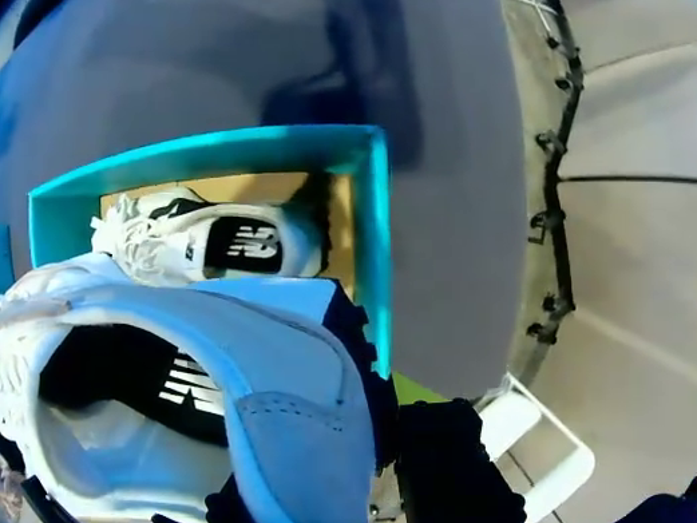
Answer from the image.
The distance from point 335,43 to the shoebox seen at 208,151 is 22.8 centimeters.
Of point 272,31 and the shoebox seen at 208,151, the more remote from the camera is point 272,31.
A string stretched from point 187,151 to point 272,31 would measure 23.6 centimeters.
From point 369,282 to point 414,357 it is 18.9 centimeters.
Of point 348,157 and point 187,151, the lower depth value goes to point 187,151.
